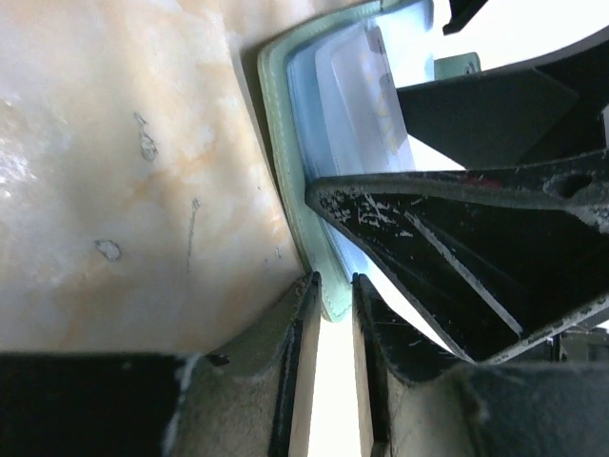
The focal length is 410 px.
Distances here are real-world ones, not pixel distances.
Estimate the distance that separates the point at (296, 142) and the point at (587, 220).
8.4 cm.

Estimate the distance that separates the point at (180, 53) and the point at (205, 119).
1.6 cm.

Estimate the distance that separates the point at (313, 427) and the point at (115, 187).
11.9 cm.

How far off is the point at (115, 187) from whoever took this picture?
8.7 cm.

